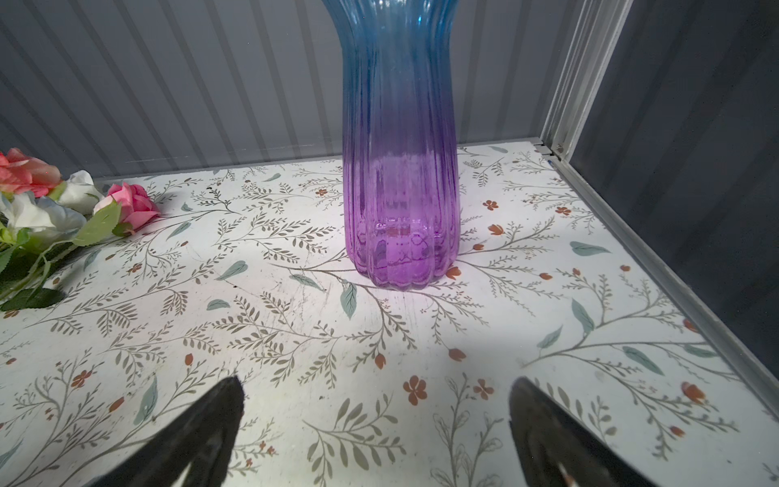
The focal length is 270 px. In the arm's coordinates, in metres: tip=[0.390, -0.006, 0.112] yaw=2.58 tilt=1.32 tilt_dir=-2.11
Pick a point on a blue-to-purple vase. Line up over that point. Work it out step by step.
Blue-to-purple vase: pixel (401, 177)
Spot straight below the gripper: (384, 468)
Error right in the picture ≈ 0.019 m
Error up in the picture ≈ 0.123 m
Picture right, in the arm's axes = (cos(yaw), sin(yaw)) = (cos(2.58), sin(2.58)) = (-0.846, 0.533)
Picture up, in the arm's axes = (-sin(yaw), cos(yaw)) = (-0.533, -0.846)
Move = error right × picture right + error up × picture up = 0.019 × (-0.846, 0.533) + 0.123 × (-0.533, -0.846) = (-0.082, -0.094) m
Target = tip + move = (0.390, -0.006) + (-0.082, -0.094) = (0.308, -0.100) m
Length of the move = √((-0.082)² + (-0.094)²) = 0.125 m
Lined up before the move (within 0.02 m)? 0.125 ≥ 0.02, so no
